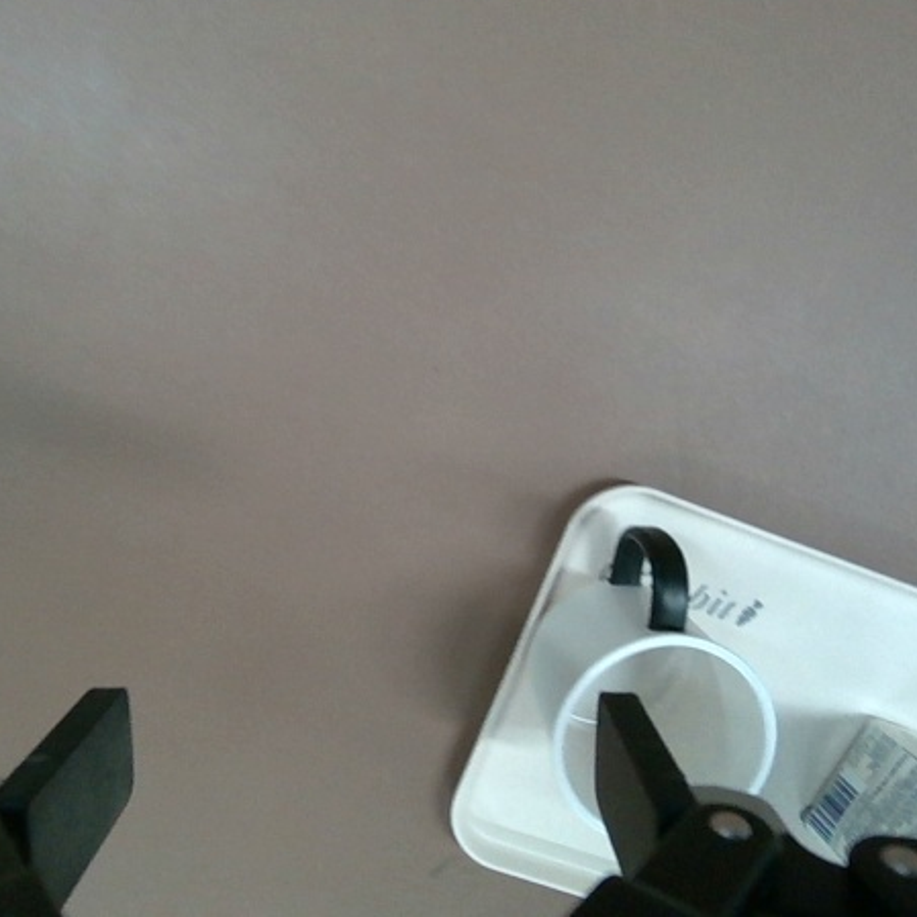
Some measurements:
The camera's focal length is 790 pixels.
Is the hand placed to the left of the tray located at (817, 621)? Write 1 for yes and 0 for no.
1

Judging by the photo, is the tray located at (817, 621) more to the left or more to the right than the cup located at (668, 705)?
Right.

